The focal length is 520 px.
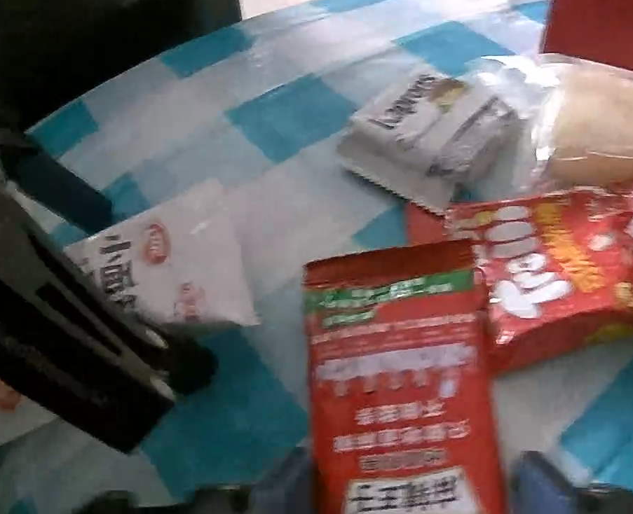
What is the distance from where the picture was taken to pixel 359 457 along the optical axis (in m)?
0.144

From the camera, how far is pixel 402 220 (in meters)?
0.208

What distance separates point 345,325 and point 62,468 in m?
0.117

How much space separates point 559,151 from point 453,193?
0.152 feet

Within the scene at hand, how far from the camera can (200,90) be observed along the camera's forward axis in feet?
0.945

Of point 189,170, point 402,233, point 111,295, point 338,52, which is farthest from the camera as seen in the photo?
point 338,52

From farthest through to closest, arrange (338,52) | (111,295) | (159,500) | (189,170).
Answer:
(338,52), (189,170), (111,295), (159,500)

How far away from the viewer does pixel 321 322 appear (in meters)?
0.172

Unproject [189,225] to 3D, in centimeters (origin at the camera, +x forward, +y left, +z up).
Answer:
(19.7, 4.9, 1.3)

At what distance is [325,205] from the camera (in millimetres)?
218

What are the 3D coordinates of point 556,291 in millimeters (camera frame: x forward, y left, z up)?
(158, -78, -10)

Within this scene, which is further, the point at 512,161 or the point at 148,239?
the point at 512,161

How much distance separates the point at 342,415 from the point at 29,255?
0.100 m

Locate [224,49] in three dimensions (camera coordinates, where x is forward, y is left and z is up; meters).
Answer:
(0.316, 0.063, 0.134)

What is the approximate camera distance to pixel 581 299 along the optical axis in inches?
5.96

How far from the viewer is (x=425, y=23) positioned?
1.031 feet

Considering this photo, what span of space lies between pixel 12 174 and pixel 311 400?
0.150m

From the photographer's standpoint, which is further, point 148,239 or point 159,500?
point 148,239

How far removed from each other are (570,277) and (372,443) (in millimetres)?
86

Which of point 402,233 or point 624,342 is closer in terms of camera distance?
point 624,342

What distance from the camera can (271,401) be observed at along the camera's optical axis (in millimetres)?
170

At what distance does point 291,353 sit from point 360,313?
2.9 cm

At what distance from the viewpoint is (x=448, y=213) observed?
20.1cm
